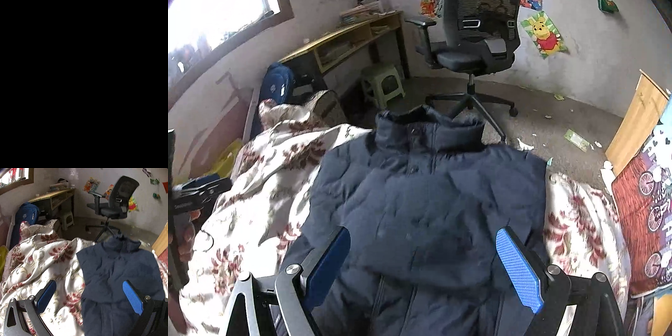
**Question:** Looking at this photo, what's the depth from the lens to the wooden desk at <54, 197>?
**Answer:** Roughly 643 mm.

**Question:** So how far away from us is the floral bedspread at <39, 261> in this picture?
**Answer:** Roughly 305 mm.

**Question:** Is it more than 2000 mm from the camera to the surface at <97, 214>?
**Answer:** No.

